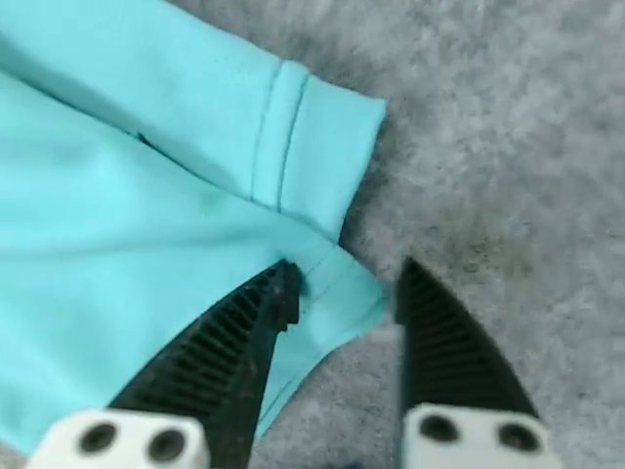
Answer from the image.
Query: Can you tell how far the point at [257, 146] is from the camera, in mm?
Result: 121 mm, roughly.
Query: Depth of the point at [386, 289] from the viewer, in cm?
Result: That's 14.2 cm.
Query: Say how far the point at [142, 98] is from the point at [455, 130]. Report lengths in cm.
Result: ~8.3 cm
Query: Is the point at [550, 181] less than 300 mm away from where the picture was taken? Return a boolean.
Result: True
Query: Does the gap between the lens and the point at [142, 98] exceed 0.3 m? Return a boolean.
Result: False
